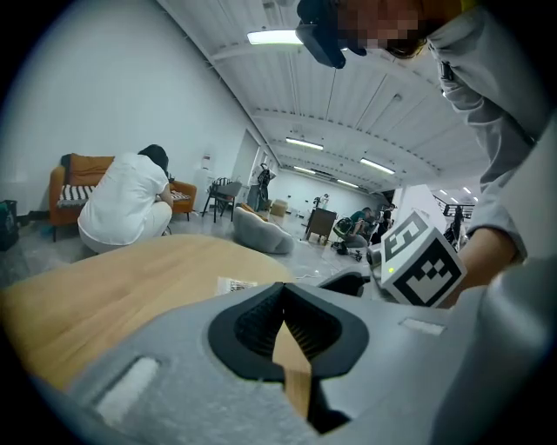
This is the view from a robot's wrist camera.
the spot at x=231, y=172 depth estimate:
11.3 ft
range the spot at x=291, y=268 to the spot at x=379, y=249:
4.5 ft
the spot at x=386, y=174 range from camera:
13.1 ft
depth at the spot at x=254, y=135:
12.4 ft
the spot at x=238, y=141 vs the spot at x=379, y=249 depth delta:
10.0 ft
